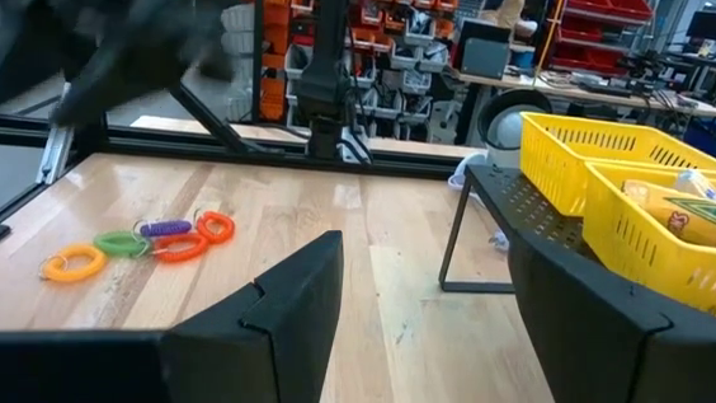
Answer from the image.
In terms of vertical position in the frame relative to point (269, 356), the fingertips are further up.
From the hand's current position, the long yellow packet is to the right.
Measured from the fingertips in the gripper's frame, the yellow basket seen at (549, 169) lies 12.8 cm right, 6.1 cm down and 23.1 cm forward.
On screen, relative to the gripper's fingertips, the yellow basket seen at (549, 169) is higher.
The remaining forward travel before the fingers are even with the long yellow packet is 9.7 cm.
